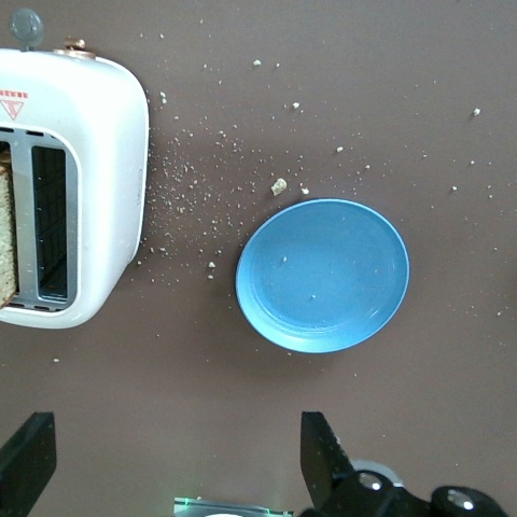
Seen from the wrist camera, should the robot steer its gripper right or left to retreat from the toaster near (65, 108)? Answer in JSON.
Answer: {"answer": "right"}
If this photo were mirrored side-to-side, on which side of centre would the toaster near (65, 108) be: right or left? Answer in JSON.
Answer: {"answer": "right"}
